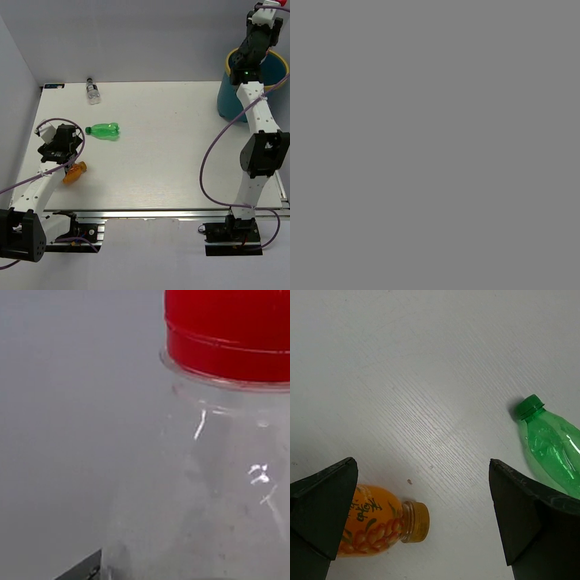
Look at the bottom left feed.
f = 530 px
(1) How far away does the red-capped bottle at column 246, row 502 sit from the point where this was shot? Round it.
Solution: 9 centimetres
(2) What is the distance between the camera and pixel column 58, row 364? Round it.
Solution: 34 centimetres
(3) Is it more than 20 centimetres from the camera to pixel column 221, row 350?
Solution: no
(4) What's the distance from my viewpoint to pixel column 123, row 312? Round it.
Solution: 34 centimetres
(5) Estimate the distance from the camera to pixel column 142, row 541. Round it.
Solution: 10 centimetres
(6) So how far away from us is pixel column 49, row 443 in this picture? Round it.
Solution: 36 centimetres
